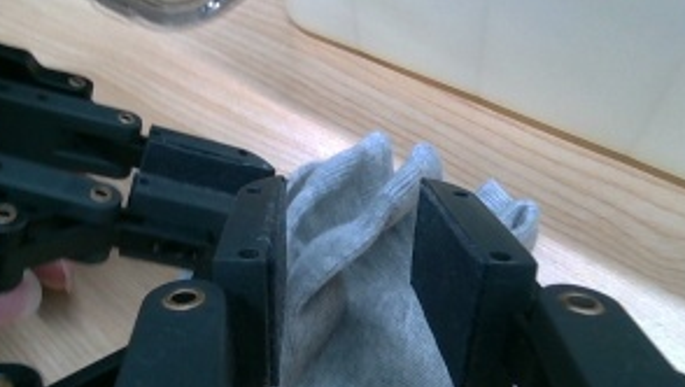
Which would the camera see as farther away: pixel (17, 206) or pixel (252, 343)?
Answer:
Pixel (17, 206).
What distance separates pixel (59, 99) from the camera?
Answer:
14.6 cm.
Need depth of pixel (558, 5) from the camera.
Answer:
15.3 cm.
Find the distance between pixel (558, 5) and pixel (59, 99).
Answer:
15.0 cm.
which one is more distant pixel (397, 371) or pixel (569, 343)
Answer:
Pixel (397, 371).
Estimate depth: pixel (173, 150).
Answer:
14.4 cm.
